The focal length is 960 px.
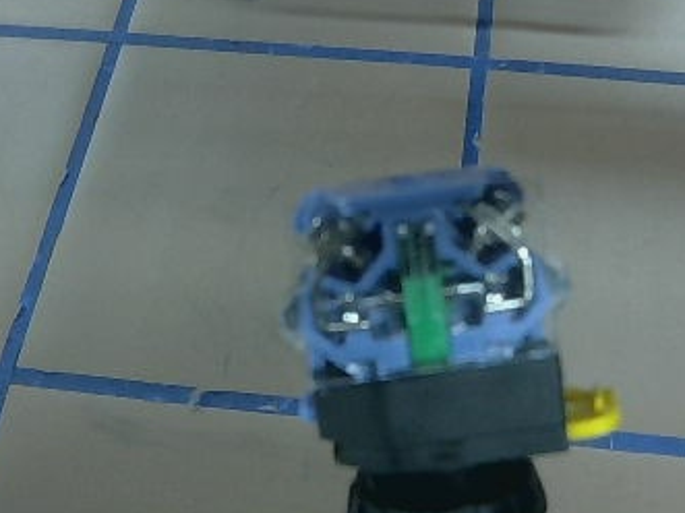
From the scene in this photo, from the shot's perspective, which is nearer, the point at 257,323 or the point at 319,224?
the point at 319,224

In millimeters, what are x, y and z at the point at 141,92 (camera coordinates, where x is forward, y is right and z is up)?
(608, -126, 104)

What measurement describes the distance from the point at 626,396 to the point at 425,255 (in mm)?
402

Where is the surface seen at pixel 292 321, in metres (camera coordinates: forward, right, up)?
(0.130, -0.007, -0.009)

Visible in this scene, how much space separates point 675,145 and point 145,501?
1.178 ft

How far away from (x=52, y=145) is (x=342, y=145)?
17.7 centimetres

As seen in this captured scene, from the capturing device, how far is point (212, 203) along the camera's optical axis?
1.855ft

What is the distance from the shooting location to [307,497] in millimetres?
480

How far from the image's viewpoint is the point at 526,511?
0.428ft

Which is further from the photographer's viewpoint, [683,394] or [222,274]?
[222,274]

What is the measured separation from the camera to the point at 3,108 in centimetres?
61.0

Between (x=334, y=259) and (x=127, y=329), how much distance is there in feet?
1.39

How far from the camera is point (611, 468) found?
18.70 inches

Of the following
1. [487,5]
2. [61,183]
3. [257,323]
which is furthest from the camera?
[487,5]

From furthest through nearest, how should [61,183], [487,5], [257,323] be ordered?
[487,5], [61,183], [257,323]

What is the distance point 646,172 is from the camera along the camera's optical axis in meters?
0.56

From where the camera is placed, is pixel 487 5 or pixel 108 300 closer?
pixel 108 300

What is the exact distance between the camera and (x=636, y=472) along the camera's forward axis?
1.552 ft

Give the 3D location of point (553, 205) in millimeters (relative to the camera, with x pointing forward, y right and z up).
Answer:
(549, 122, 29)

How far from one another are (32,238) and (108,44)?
0.481 feet

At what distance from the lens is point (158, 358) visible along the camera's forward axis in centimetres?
52.1

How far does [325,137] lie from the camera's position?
582 mm

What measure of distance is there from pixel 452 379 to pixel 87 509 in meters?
0.40
